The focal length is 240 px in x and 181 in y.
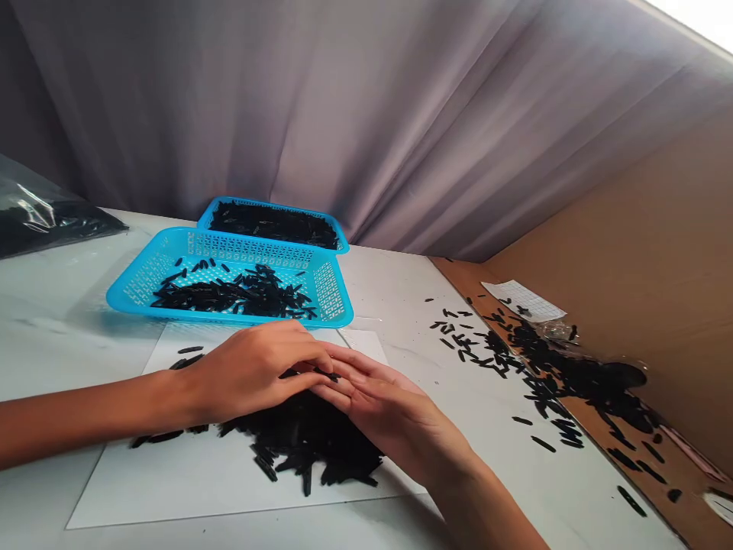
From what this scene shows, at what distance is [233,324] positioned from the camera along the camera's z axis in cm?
28.1

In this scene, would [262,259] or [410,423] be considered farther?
[262,259]

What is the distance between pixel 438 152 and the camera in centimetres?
46.5

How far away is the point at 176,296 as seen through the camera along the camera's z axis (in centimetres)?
26.7

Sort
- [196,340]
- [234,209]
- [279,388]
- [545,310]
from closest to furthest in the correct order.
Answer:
[279,388], [196,340], [234,209], [545,310]

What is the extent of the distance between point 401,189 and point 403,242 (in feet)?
0.591

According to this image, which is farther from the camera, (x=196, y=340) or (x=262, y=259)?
(x=262, y=259)

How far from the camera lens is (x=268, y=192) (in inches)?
18.59

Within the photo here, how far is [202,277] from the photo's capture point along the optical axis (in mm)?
316

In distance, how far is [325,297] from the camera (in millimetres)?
368

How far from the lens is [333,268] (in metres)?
0.390

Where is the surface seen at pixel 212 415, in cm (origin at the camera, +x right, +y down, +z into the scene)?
(-10.4, 12.9, 14.4)

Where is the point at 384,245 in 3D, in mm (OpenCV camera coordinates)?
(39, -101, 642)

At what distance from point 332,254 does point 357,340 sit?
0.189m

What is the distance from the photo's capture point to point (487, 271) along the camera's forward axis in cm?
74.7

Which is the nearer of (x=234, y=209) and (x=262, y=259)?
(x=262, y=259)

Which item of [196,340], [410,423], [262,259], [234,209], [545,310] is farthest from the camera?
[545,310]

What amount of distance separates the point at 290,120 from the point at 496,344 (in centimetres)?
61.5

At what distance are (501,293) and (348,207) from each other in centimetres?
44.5

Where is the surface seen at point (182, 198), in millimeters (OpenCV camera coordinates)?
(-370, -210, 401)

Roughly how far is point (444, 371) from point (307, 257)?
0.308 m

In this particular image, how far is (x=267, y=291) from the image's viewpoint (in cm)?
34.9

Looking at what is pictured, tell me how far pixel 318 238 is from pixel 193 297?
0.870 ft
